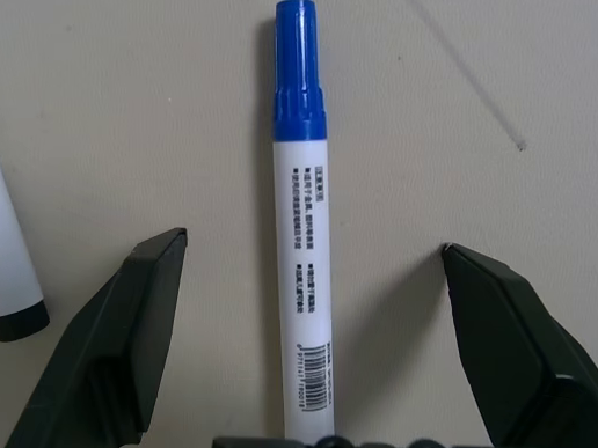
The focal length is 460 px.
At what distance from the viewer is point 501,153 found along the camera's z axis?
0.416 feet

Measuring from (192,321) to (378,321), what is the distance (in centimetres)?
5.5

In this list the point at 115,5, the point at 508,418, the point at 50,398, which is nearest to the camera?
the point at 50,398

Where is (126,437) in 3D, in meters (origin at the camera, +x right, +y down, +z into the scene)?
(-0.032, 0.040, 0.083)

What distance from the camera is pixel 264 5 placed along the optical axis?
0.119 meters

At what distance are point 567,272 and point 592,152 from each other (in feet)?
0.113

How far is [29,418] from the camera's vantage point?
6.3 centimetres

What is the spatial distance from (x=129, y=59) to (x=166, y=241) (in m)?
0.052

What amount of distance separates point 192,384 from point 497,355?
0.090m

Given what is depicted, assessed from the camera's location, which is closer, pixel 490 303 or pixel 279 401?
pixel 490 303

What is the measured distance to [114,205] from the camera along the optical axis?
129 mm

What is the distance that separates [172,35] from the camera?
120mm

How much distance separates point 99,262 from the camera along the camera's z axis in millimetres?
132

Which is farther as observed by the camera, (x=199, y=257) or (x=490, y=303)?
(x=199, y=257)

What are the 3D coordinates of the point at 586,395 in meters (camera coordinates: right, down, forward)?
(0.048, 0.029, 0.078)

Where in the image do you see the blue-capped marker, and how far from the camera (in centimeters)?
(303,217), 11.6 centimeters

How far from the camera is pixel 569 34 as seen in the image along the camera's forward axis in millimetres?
121

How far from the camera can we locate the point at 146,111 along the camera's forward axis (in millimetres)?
124
